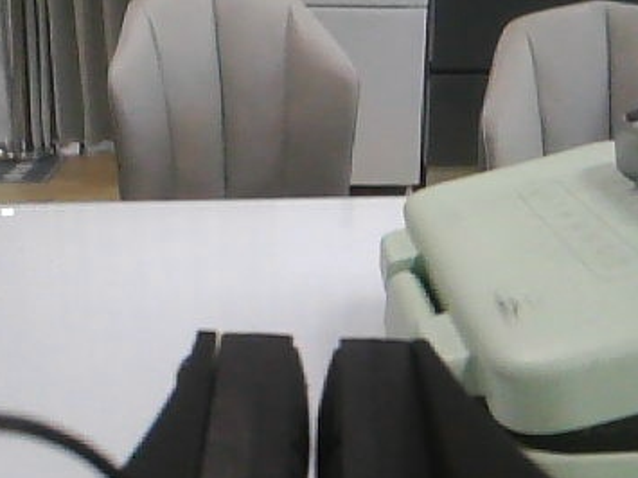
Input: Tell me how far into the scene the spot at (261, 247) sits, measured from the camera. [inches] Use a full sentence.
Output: From where the picture was taken, the spot at (261, 247) is about 31.4 inches away.
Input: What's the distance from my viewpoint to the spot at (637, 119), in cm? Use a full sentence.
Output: From where the picture was taken, the spot at (637, 119) is about 50.4 centimeters away.
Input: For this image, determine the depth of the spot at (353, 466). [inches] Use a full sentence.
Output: In this image, the depth of the spot at (353, 466) is roughly 3.7 inches.
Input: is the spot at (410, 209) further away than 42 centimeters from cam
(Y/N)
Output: Y
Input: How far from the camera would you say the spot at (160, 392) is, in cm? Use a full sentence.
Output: From the viewpoint of this photo, the spot at (160, 392) is 55.1 centimeters away.
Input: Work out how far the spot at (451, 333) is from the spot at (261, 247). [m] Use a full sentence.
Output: The distance of the spot at (451, 333) from the spot at (261, 247) is about 0.386 meters.
